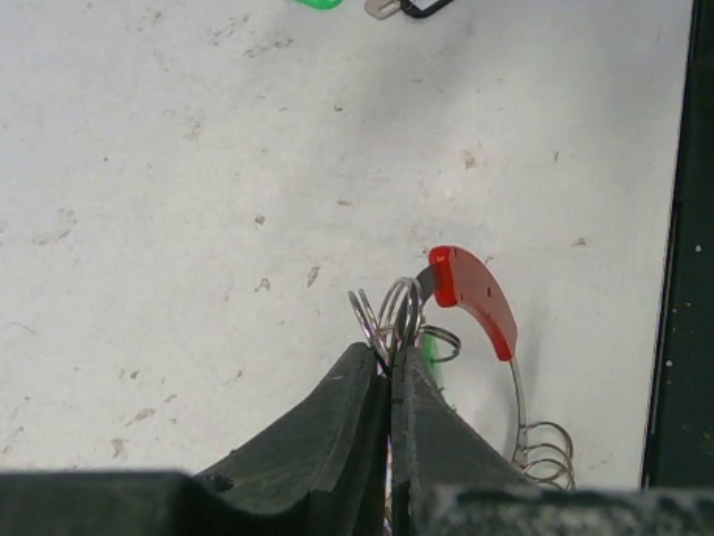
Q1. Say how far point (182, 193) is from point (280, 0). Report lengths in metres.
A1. 0.145 m

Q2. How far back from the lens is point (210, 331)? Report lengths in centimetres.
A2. 31.7 cm

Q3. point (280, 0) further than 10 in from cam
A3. Yes

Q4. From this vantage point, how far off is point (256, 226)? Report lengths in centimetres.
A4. 34.1 cm

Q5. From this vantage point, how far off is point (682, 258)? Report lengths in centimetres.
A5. 28.7 cm

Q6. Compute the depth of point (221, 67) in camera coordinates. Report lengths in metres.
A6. 0.401 m

